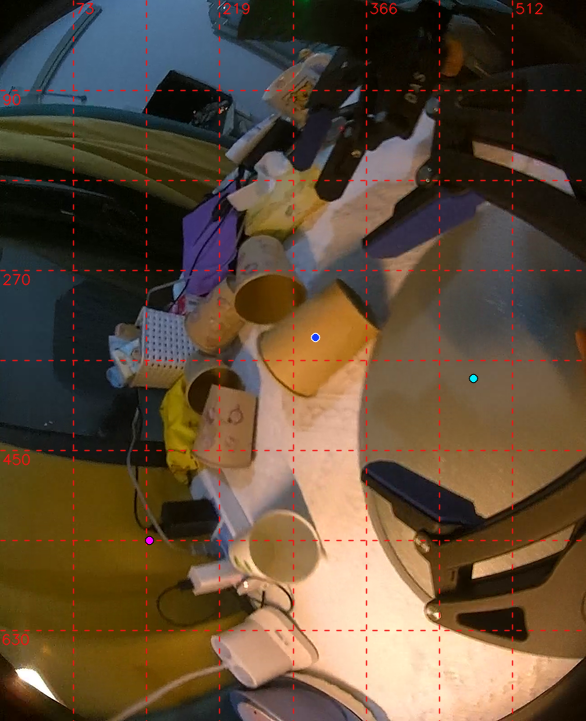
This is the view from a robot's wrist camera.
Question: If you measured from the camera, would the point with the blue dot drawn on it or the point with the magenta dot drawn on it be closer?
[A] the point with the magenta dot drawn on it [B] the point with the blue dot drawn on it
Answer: B

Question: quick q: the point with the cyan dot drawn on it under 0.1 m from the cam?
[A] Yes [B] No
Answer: B

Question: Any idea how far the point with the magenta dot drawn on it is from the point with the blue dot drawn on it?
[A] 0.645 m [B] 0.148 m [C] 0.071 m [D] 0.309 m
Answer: D

